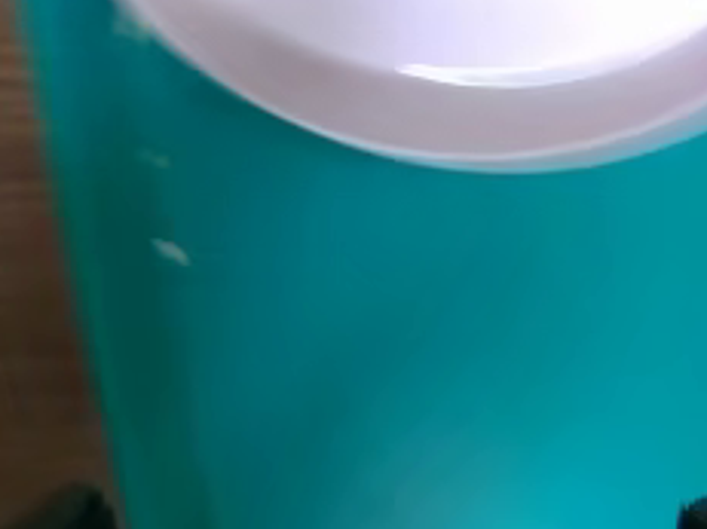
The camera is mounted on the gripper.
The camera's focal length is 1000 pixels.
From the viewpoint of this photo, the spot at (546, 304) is 8.8 inches away.
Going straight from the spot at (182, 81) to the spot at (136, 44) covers 0.5 inches.
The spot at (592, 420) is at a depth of 9.1 inches.
